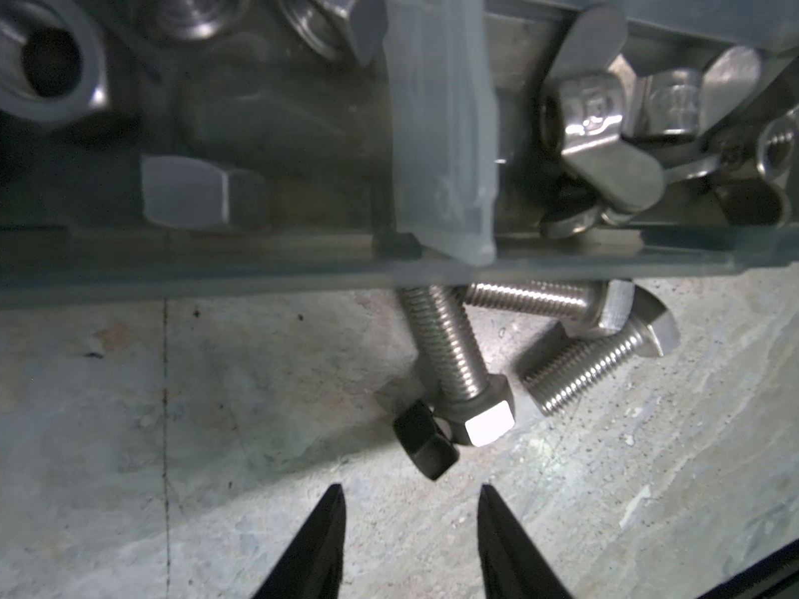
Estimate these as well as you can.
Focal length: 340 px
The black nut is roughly 1.2 centimeters across.
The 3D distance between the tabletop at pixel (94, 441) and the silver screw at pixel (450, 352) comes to 10.1 centimeters.
